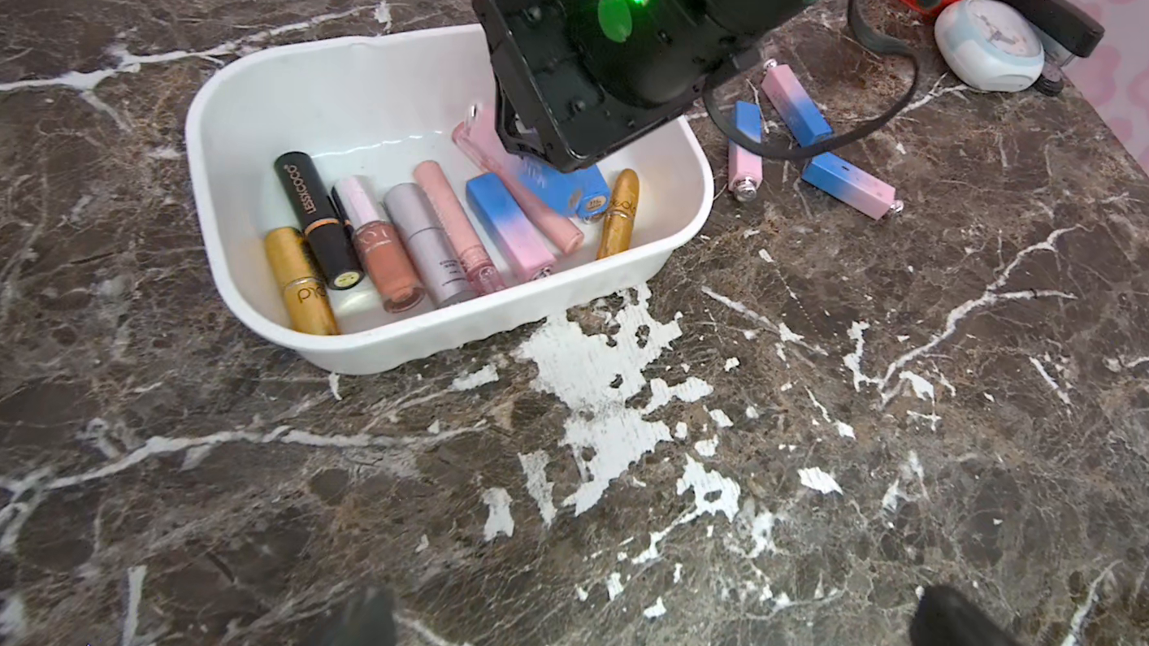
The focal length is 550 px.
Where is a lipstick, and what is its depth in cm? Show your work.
Pixel: (317, 214)
Opposite edges: (290, 152), (349, 288)
Span in pixels = sqrt((349 - 290)**2 + (288 - 152)**2) = 148 px
Physical span ~ 8.3 cm
Distance = focal length * physical span / span in pixels = 550 * 8.3 / 148 = 30.8 cm
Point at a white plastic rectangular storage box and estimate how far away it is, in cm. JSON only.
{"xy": [366, 103], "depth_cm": 32.0}
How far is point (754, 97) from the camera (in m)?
0.46
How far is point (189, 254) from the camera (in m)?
0.29
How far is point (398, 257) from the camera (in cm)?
29.5
